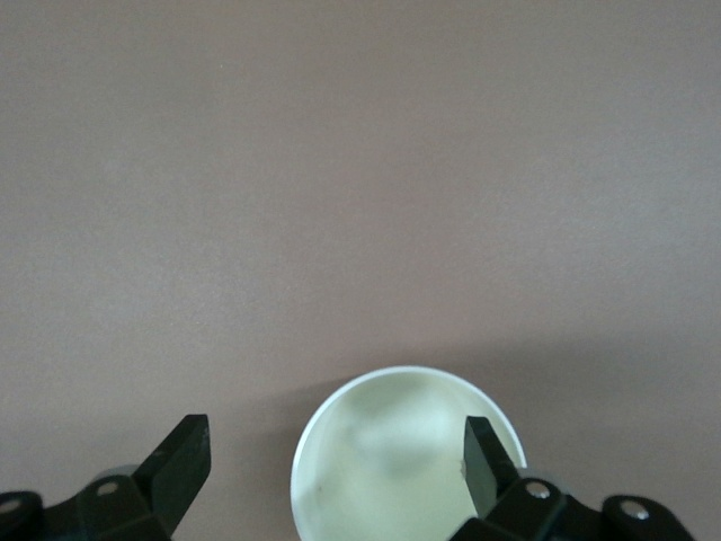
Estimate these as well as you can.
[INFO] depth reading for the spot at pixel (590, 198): 23.6 centimeters.
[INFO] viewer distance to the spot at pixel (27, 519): 9.6 centimeters.
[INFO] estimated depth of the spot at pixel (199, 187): 23.2 centimeters.
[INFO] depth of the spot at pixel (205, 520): 21.5 centimeters.
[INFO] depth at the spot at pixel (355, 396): 21.5 centimeters.
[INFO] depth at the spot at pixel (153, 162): 23.3 centimeters.
